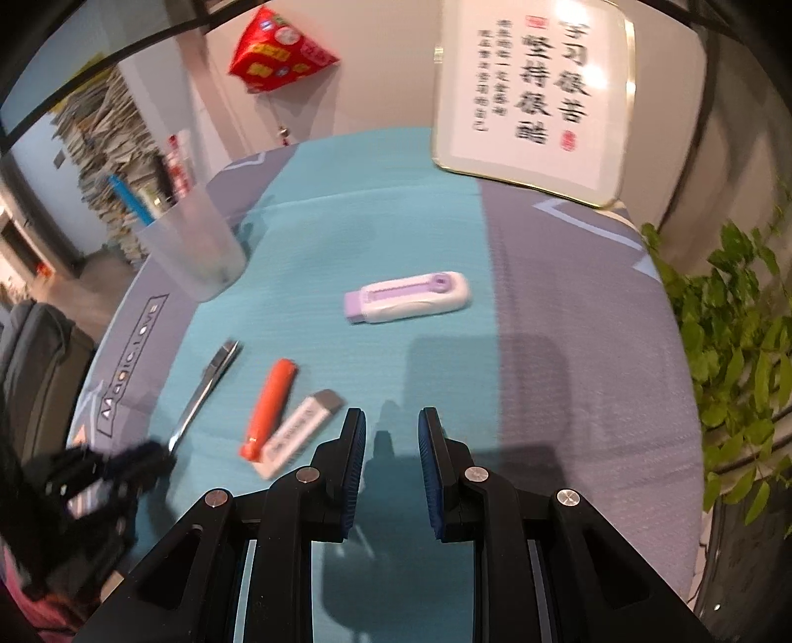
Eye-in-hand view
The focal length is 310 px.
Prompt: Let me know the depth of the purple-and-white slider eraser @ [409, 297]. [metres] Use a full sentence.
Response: Relative to the camera, the purple-and-white slider eraser @ [409, 297] sits at a depth of 0.186 m.

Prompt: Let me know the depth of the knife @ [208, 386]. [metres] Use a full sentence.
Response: Relative to the camera, the knife @ [208, 386] sits at a depth of 0.189 m.

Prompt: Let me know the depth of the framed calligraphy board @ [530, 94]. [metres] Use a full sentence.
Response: Relative to the camera, the framed calligraphy board @ [530, 94] sits at a depth of 0.194 m.

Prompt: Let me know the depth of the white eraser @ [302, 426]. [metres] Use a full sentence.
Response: Relative to the camera, the white eraser @ [302, 426] sits at a depth of 0.158 m.

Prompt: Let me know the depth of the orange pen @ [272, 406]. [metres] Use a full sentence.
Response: Relative to the camera, the orange pen @ [272, 406] sits at a depth of 0.166 m.

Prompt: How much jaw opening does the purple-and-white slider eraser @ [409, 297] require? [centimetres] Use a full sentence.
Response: The purple-and-white slider eraser @ [409, 297] has a width of 2.6 cm.

